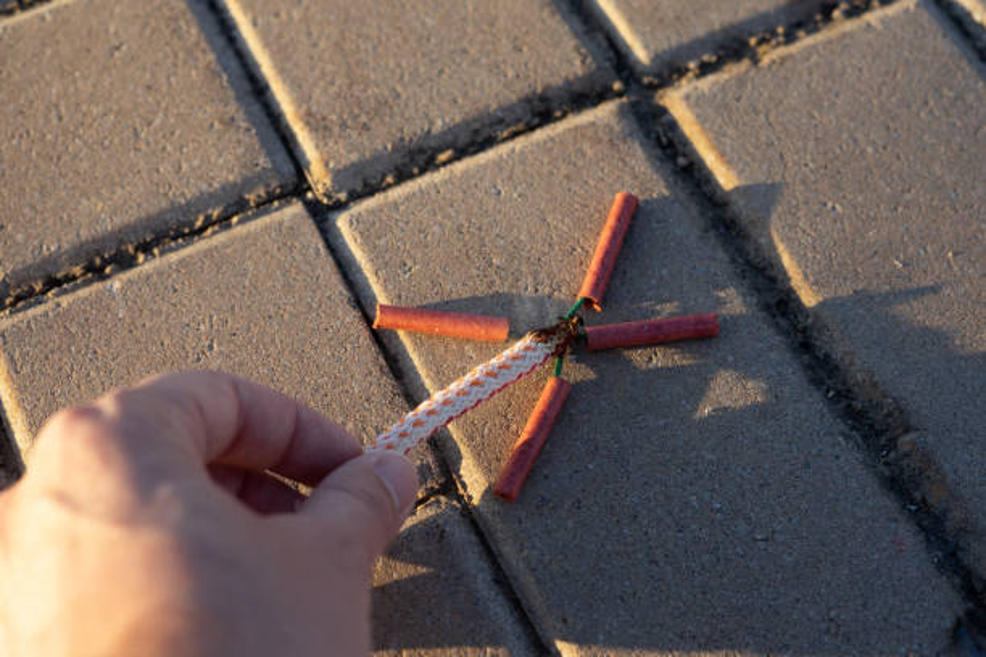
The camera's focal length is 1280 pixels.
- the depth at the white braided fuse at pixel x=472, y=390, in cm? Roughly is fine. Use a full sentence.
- In this image, the depth of the white braided fuse at pixel x=472, y=390 is roughly 31 cm.
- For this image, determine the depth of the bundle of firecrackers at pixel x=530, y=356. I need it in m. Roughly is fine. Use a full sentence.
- From the lens, the bundle of firecrackers at pixel x=530, y=356 is about 0.32 m away.
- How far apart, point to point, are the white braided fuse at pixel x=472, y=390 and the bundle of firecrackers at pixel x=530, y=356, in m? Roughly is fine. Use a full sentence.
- As the crow flies, the white braided fuse at pixel x=472, y=390 to the bundle of firecrackers at pixel x=530, y=356 is 0.02 m.
